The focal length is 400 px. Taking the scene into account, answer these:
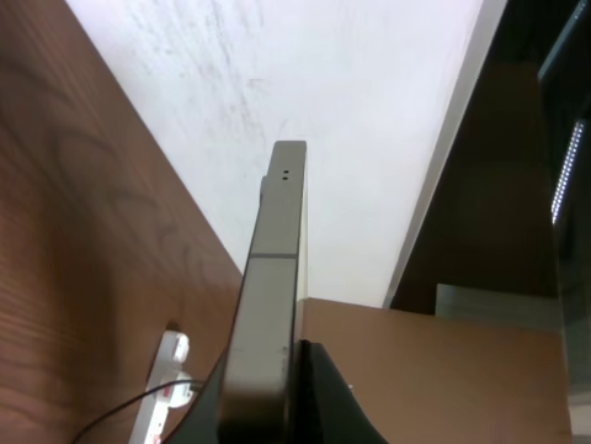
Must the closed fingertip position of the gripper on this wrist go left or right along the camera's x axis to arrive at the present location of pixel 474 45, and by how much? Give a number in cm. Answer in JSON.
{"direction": "right", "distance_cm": 15.2}

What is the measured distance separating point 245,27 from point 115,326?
383 mm

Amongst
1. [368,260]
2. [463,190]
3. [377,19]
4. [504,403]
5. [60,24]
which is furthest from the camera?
[463,190]

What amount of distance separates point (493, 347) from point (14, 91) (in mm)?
1025

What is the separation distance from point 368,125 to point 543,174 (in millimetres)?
983

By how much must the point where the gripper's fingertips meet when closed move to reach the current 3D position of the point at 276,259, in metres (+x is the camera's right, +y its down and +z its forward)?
(-0.001, -0.026, -0.008)

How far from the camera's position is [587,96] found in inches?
110.20

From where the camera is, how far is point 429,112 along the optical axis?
407mm

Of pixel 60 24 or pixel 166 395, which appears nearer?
pixel 60 24

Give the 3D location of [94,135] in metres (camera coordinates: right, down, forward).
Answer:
(-0.212, -0.091, 0.414)

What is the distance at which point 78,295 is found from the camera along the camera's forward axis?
0.42m

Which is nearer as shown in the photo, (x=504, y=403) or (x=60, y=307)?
(x=60, y=307)

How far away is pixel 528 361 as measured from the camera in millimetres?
921

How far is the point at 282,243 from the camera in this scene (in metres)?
0.09

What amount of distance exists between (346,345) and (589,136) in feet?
9.79

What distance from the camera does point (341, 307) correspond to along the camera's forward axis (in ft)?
3.50

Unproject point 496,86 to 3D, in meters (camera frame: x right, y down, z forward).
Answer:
(0.701, -0.470, 1.403)

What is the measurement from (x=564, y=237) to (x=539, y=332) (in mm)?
2874

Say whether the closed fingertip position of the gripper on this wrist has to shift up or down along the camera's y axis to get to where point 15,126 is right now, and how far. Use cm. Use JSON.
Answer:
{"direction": "up", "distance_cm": 11.2}

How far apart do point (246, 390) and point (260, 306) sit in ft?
0.06

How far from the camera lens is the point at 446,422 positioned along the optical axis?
2.952ft

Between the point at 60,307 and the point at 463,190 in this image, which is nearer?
the point at 60,307

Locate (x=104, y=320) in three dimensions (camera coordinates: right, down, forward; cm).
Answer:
(-23.0, 11.8, 47.3)

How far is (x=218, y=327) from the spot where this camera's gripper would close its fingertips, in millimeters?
843

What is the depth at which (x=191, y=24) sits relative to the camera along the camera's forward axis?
0.36m

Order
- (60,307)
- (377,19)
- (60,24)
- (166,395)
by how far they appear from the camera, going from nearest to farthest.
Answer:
(377,19), (60,24), (60,307), (166,395)

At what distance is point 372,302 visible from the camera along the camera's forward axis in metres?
1.04
